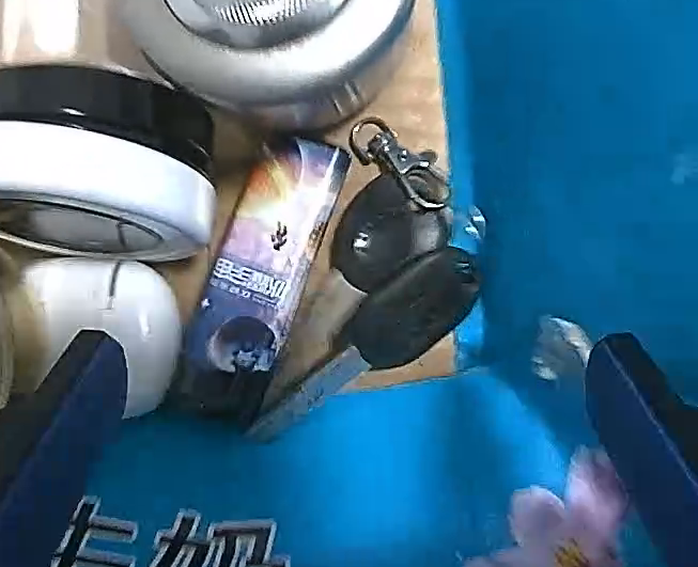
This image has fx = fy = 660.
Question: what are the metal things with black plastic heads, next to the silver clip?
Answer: keys

Question: Measure the straight-line distance from the keys near (398, 260) to the spot near (258, 267). Report lengths in centimetres. Roughly is fine. Answer in JSON.
Answer: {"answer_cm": 4}

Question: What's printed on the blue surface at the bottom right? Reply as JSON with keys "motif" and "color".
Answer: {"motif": "flower", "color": "pink"}

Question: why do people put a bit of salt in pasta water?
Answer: It seasons the pasta as it cooks.

Question: What distance separates the surface at (694, 261) from the camera? Report lengths in centimetres. Roughly is fine. Answer in JSON.
Answer: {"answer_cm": 10}

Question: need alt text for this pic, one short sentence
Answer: A gripper reaches toward a cluster of small everyday items on a bright blue printed surface.

